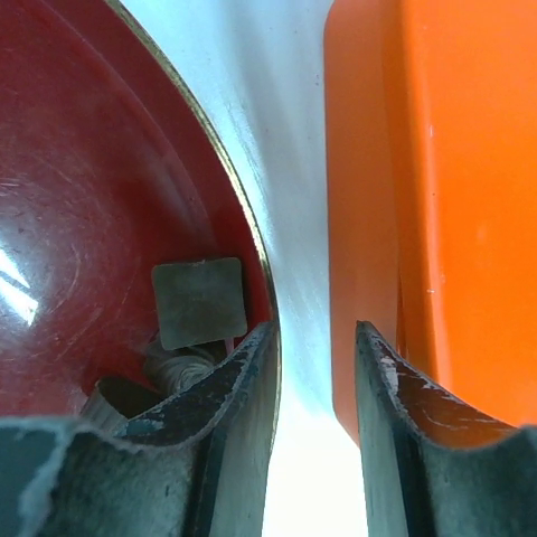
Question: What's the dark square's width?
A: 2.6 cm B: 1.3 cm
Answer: A

